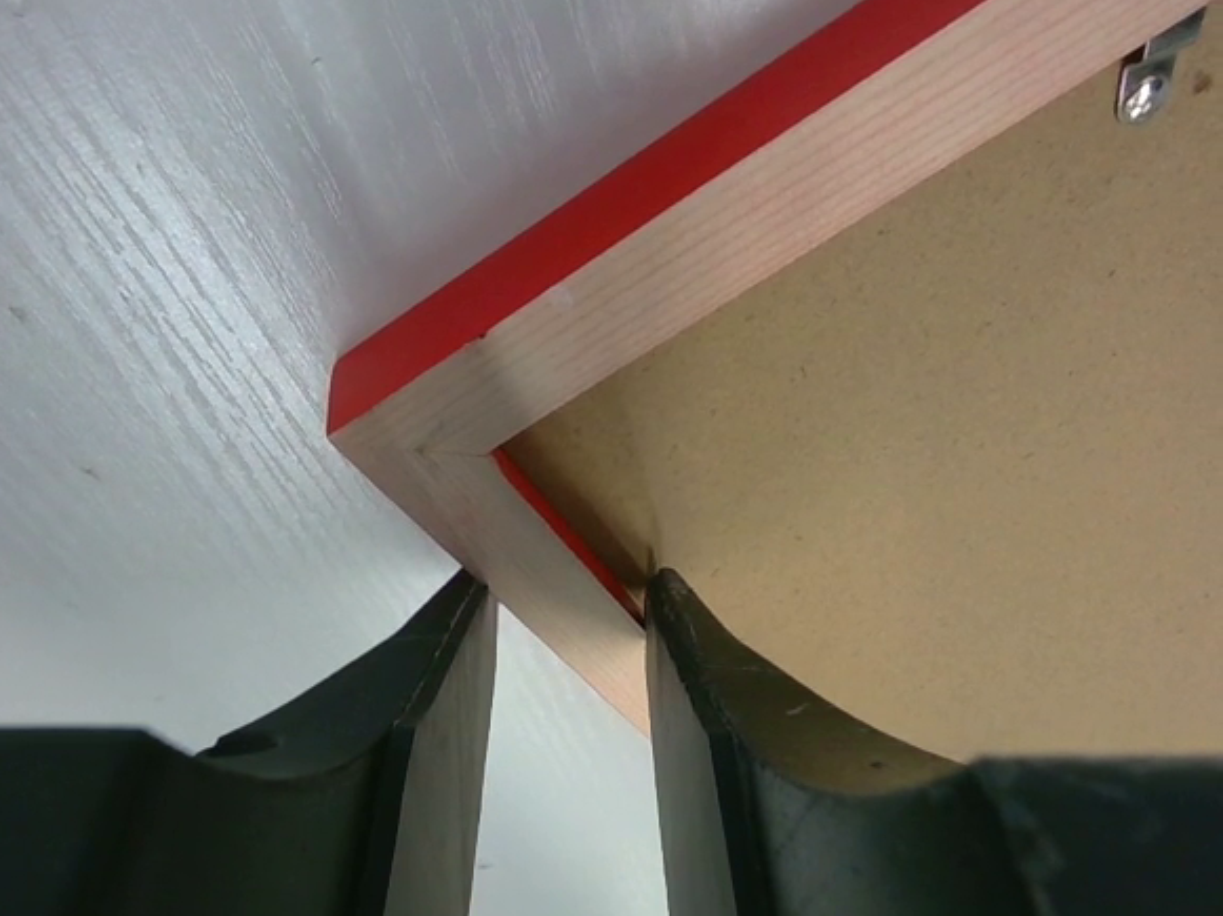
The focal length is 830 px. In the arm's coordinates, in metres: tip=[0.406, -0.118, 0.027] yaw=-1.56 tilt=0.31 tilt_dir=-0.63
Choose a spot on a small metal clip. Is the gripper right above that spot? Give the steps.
Small metal clip: at (1150, 74)
Going straight down, the gripper lands at: (565, 591)
Offset right in the image ≈ 0.080 m
Offset up in the image ≈ 0.083 m
Image right, in the arm's axes = (cos(yaw), sin(yaw)) = (cos(-1.56), sin(-1.56)) = (0.011, -1.000)
Image up, in the arm's axes = (-sin(yaw), cos(yaw)) = (1.000, 0.011)
Move = offset right × image right + offset up × image up = 0.080 × (0.011, -1.000) + 0.083 × (1.000, 0.011) = (0.084, -0.079) m
New position = tip + move = (0.406, -0.118) + (0.084, -0.079) = (0.490, -0.197) m
Distance to move = √(0.084² + (-0.079)²) = 0.115 m
Lined up (within 0.02 m)? 0.115 ≥ 0.02, so no
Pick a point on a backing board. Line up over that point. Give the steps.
Backing board: at (929, 401)
Going straight down, the gripper lands at: (565, 591)
Offset right in the image ≈ 0.063 m
Offset up in the image ≈ 0.033 m
Image right, in the arm's axes = (cos(yaw), sin(yaw)) = (cos(-1.56), sin(-1.56)) = (0.011, -1.000)
Image up, in the arm's axes = (-sin(yaw), cos(yaw)) = (1.000, 0.011)
Move = offset right × image right + offset up × image up = 0.063 × (0.011, -1.000) + 0.033 × (1.000, 0.011) = (0.034, -0.063) m
New position = tip + move = (0.406, -0.118) + (0.034, -0.063) = (0.440, -0.181) m
Distance to move = √(0.034² + (-0.063)²) = 0.072 m
Lined up to begin with (within 0.02 m)? 0.072 ≥ 0.02, so no
